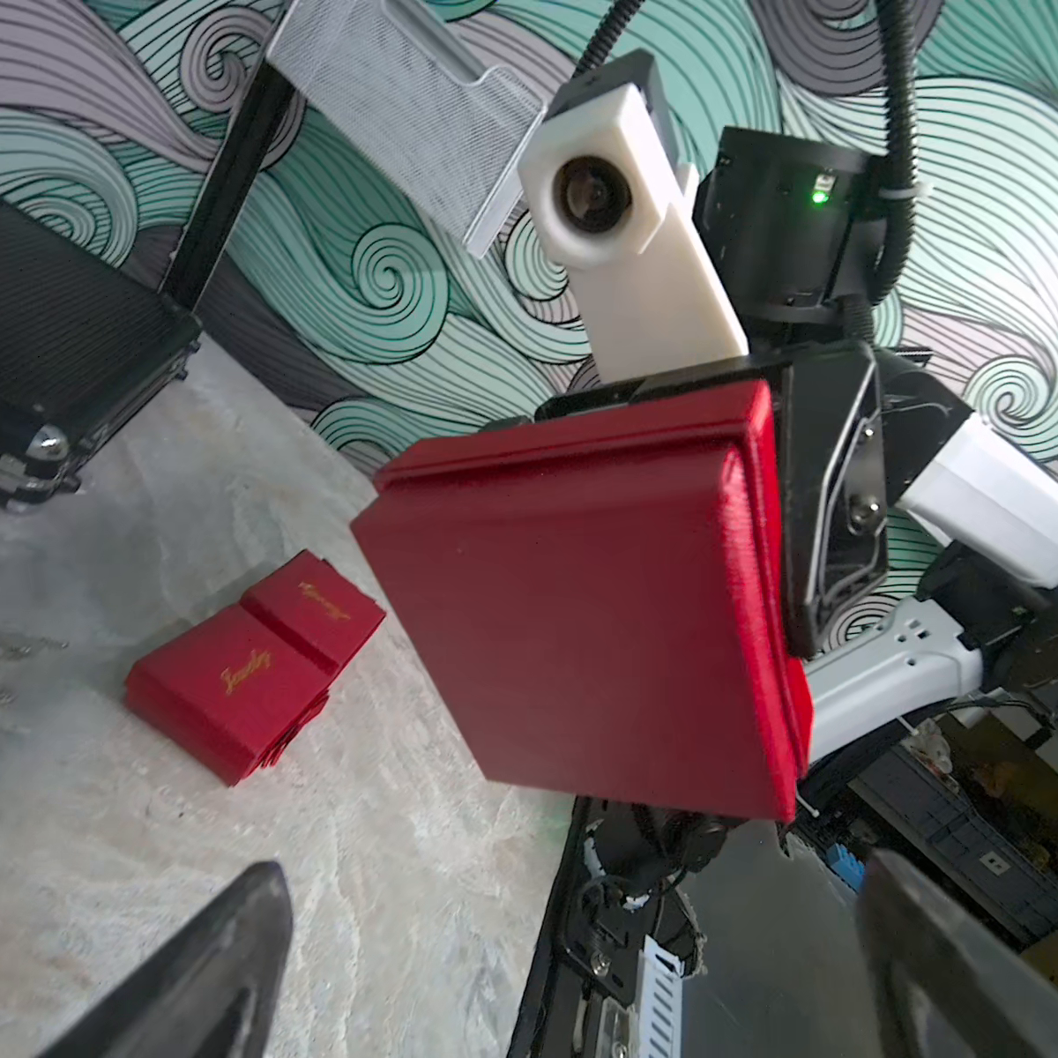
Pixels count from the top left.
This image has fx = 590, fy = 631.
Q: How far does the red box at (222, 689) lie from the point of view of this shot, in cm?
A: 35.4
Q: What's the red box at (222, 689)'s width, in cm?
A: 9.0
